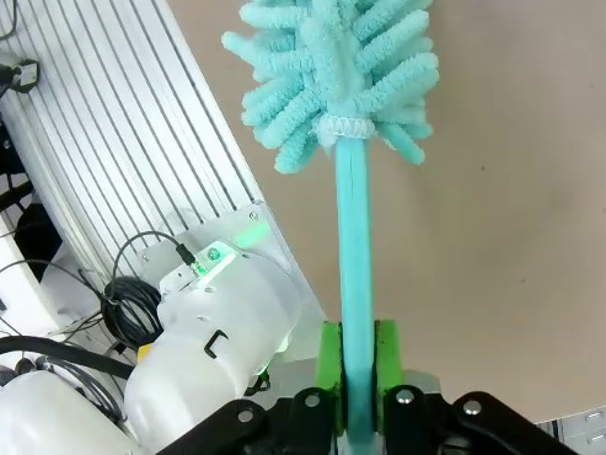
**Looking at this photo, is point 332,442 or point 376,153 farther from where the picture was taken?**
Point 376,153.

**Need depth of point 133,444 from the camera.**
32.8 cm.

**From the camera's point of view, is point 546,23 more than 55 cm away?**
No.

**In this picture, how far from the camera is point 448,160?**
30.8 cm.

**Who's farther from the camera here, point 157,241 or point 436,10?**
Point 157,241.

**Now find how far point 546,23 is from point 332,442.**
27.4 cm.

